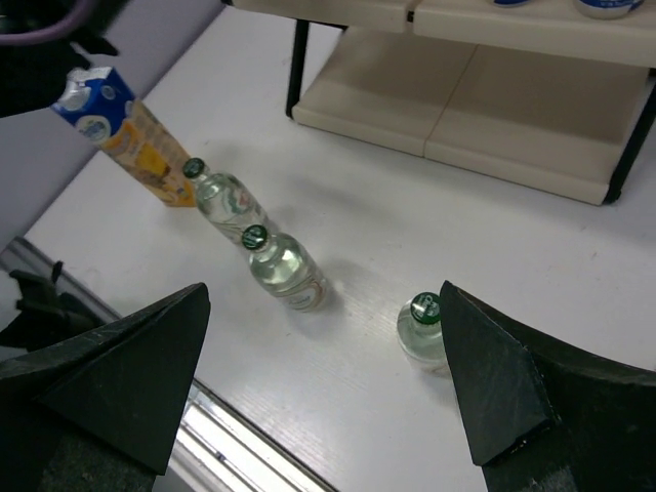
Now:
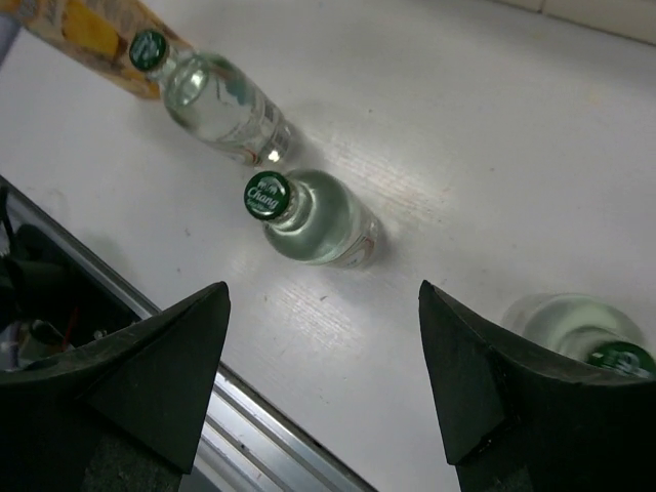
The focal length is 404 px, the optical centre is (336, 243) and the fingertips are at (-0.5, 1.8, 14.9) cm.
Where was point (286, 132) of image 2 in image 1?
[268, 225]
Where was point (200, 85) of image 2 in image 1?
[217, 190]
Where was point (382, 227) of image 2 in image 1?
[330, 284]
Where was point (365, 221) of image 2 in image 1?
[315, 269]
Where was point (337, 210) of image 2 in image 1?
[293, 253]
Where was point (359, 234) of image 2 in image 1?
[309, 274]
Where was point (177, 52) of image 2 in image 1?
[209, 170]
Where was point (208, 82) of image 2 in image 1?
[222, 189]
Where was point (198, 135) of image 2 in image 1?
[210, 219]
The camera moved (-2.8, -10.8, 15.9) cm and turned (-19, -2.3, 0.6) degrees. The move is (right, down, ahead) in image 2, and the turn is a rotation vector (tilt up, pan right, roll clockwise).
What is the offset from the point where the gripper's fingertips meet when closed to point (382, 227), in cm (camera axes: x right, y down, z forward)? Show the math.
Same point in image 1: (330, 284)
Lens distortion: small
Without the rotation = (330, 284) rotated by (19, 2.3, -0.6) degrees = (346, 148)
Parallax in y = 148 - 227 = -79 px
Pixels from centre = 148 - 243 = -95 px
Depth = (focal length · move down - pixels from centre · move ahead) / parallax = (404 · (-10.8) - (-95) · 15.9) / (-79) = (-4363.2 - (-1510.5)) / (-79) = -2852.7 / (-79) = 36.1 cm
Right of the camera = (x - centre x) · depth / focal length = (382 - 336) · 36.1 / 404 = 4.1 cm
Down from the camera = (y - centre y) · depth / focal length = (227 - 243) · 36.1 / 404 = -1.4 cm
From the fingertips = (right, down, depth) - fingertips = (4.1, -1.4, 36.1) - (-0.5, 1.8, 14.9) = (4.6, -3.2, 21.2) cm
Between the fingers? no
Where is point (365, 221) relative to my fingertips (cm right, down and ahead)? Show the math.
Same point in image 1: (315, 269)
Lens distortion: small
Without the rotation = (315, 269) rotated by (19, 2.3, -0.6) degrees = (331, 133)
Parallax in y = 133 - 221 = -88 px
Pixels from centre = 133 - 243 = -110 px
Depth = (focal length · move down - pixels from centre · move ahead) / parallax = (404 · (-10.8) - (-110) · 15.9) / (-88) = (-4363.2 - (-1749)) / (-88) = -2614.2 / (-88) = 29.7 cm
Right of the camera = (x - centre x) · depth / focal length = (365 - 336) · 29.7 / 404 = 2.1 cm
Down from the camera = (y - centre y) · depth / focal length = (221 - 243) · 29.7 / 404 = -1.6 cm
From the fingertips = (right, down, depth) - fingertips = (2.1, -1.6, 29.7) - (-0.5, 1.8, 14.9) = (2.6, -3.4, 14.8) cm
Between the fingers? no
